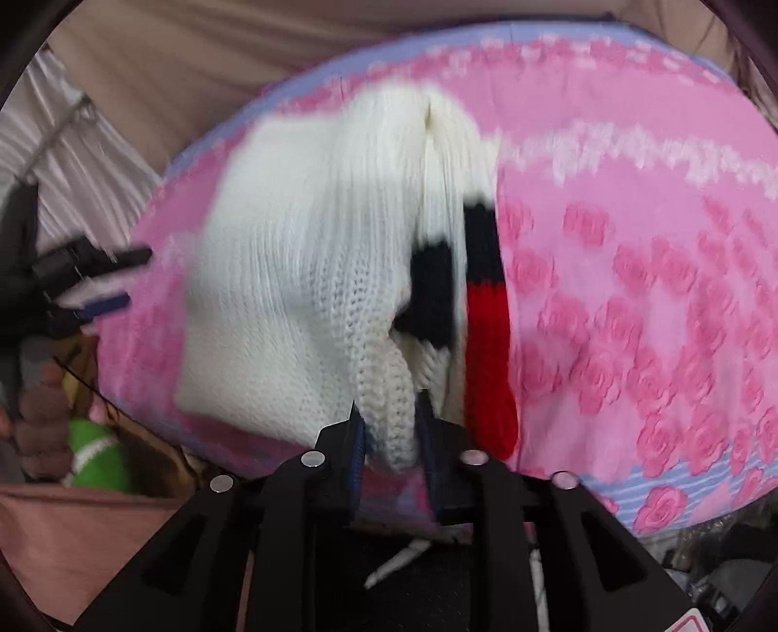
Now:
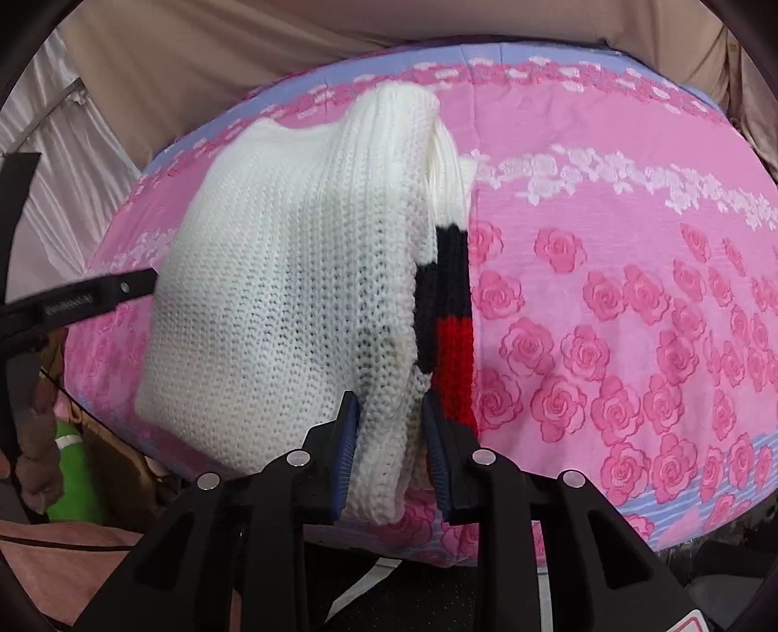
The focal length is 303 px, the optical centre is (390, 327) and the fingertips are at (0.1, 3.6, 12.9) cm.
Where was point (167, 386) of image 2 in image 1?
[205, 380]
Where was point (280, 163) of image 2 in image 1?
[291, 158]
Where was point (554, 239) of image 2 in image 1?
[582, 215]
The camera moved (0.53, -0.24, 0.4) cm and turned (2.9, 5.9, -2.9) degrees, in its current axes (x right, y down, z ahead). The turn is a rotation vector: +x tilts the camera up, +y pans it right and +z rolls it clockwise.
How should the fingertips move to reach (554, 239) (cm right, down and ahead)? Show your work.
In image 1: (582, 215)
Lens distortion: too large to triangulate
Depth ~ 17.3 cm
Right of the camera ~ 10.9 cm
Down from the camera ~ -5.8 cm
From the fingertips = (right, down, depth) - fingertips = (10.9, -5.8, 17.3) - (0.1, 3.6, 12.9) = (10.8, -9.4, 4.4) cm
If I closed now, would that point be between the fingertips? no
